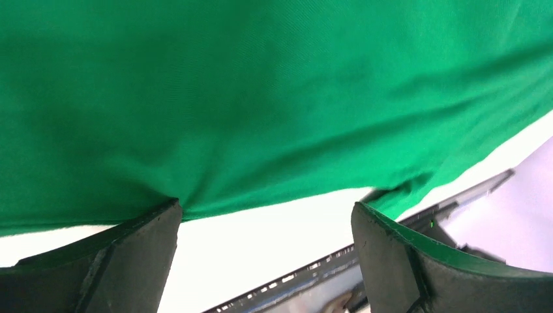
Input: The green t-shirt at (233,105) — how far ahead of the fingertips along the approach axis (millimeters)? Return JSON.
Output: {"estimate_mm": 13}
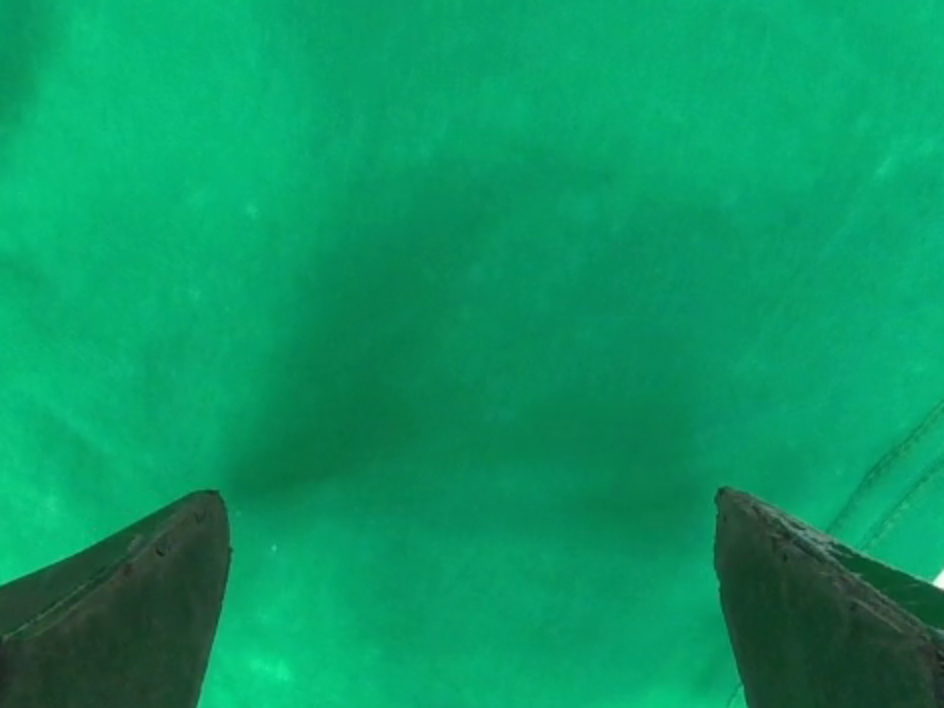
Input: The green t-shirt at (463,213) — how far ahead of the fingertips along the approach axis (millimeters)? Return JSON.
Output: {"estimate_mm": 31}
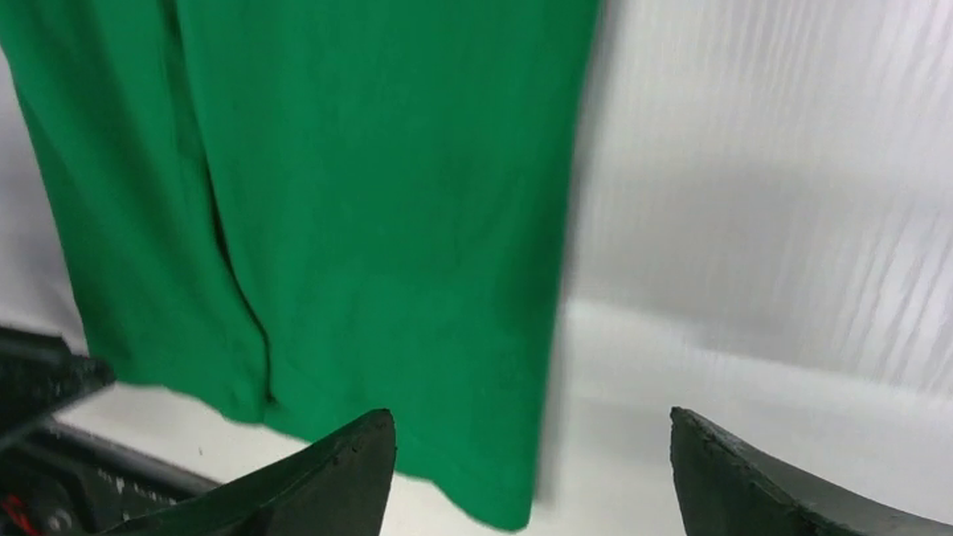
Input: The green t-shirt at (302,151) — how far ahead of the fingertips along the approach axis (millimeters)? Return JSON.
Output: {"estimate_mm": 85}
